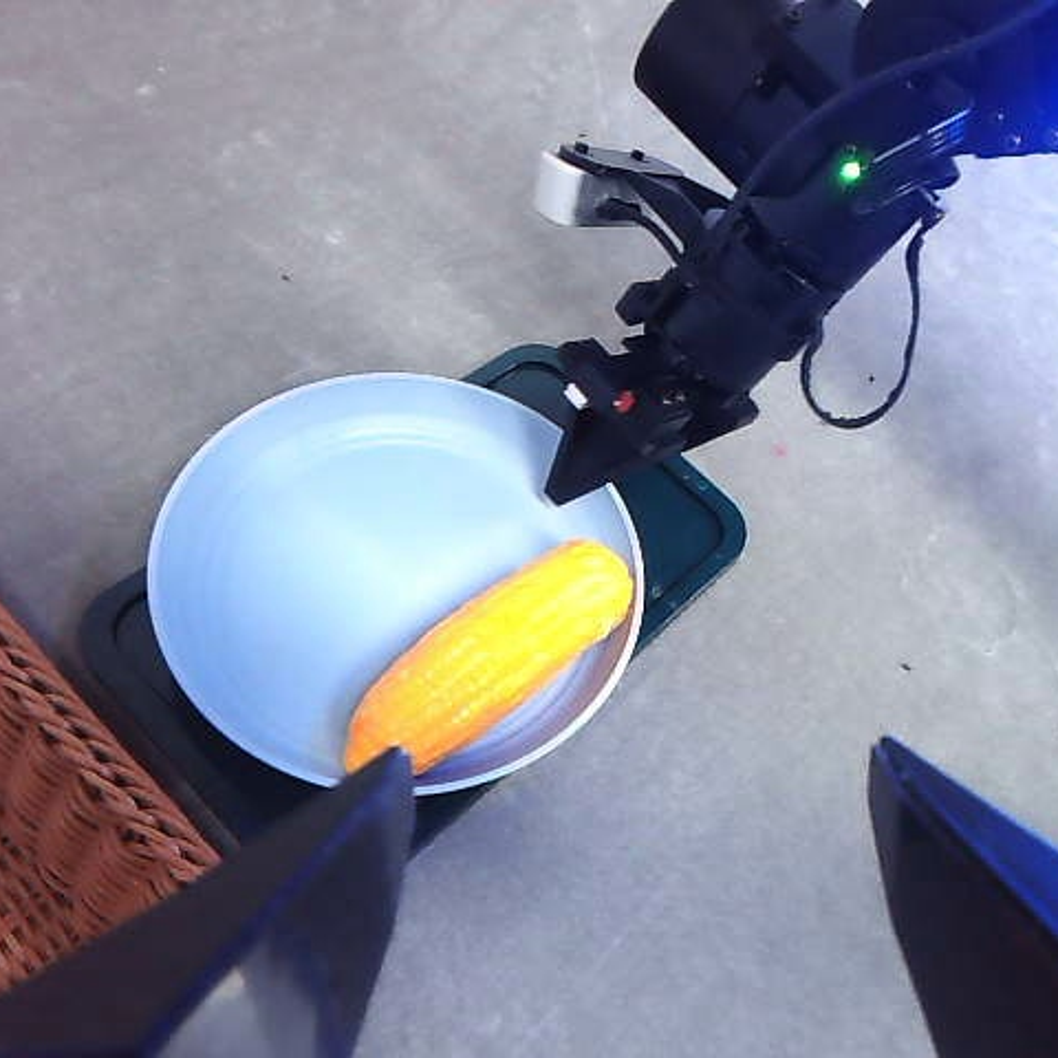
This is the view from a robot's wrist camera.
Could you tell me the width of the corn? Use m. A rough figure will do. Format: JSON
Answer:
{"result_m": 0.05}
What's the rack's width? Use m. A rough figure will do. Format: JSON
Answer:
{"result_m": null}
